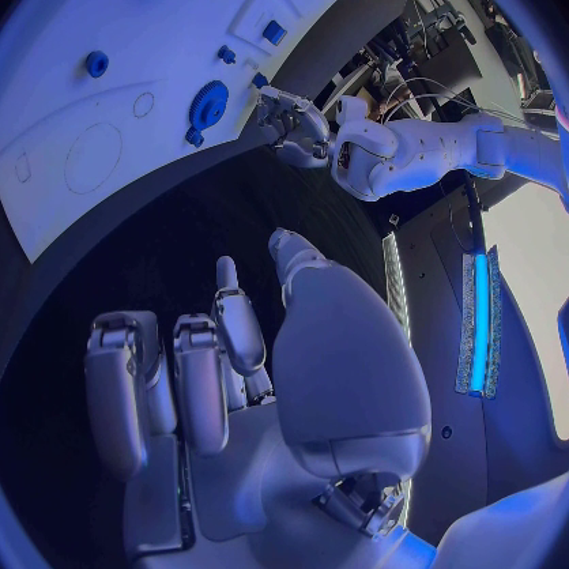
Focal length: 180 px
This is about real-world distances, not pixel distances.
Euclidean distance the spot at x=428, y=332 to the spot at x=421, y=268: 28.3 inches
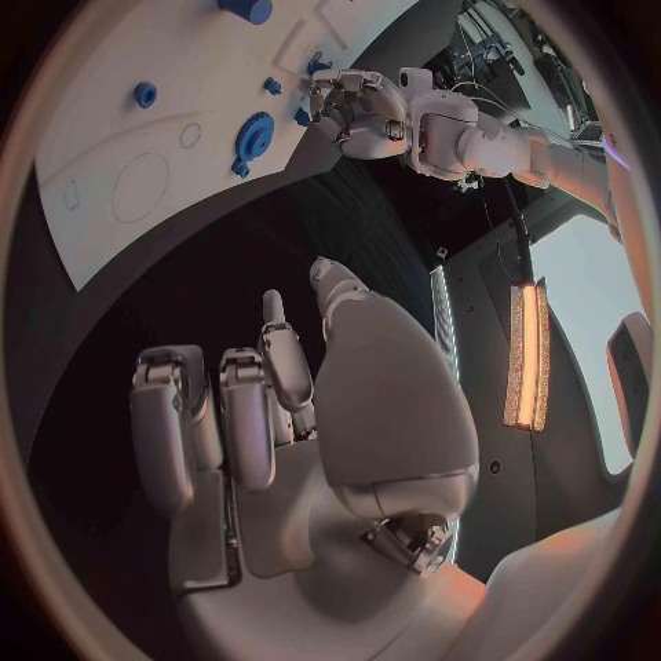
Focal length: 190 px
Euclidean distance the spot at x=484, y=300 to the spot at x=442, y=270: 40.5 inches
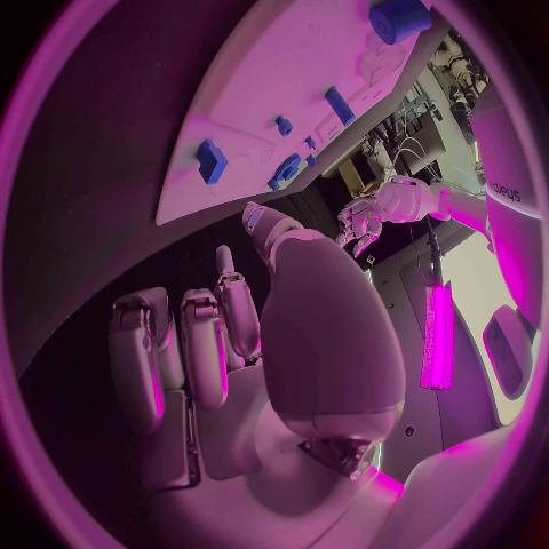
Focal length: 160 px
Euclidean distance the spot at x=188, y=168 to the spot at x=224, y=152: 1.6 inches
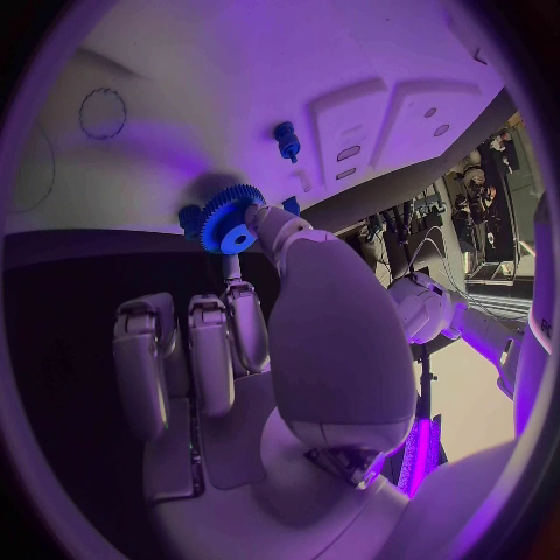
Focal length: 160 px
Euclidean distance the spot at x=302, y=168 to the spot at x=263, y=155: 2.0 inches
